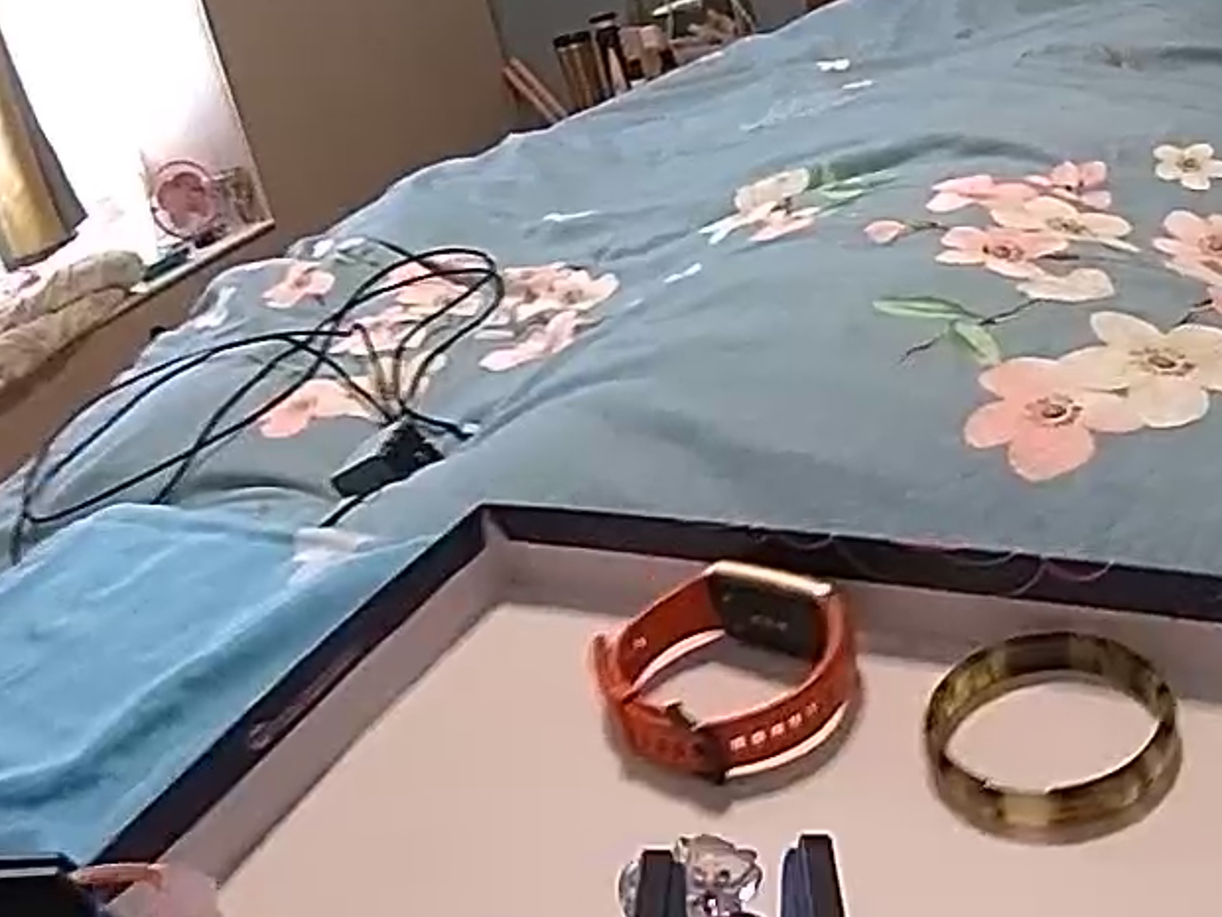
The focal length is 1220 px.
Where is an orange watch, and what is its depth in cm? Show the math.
Location: (789, 616)
Opposite edges: (613, 722), (848, 616)
Size in the image = √((848 − 613)² + (722 − 616)²) = 258 px
Actual size ≈ 6.6 cm
Depth = focal length × actual size ÷ size in the image = 1220 × 6.6 ÷ 258 = 31.2 cm
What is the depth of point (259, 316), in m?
1.07
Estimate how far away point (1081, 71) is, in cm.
103.7
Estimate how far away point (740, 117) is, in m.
1.24
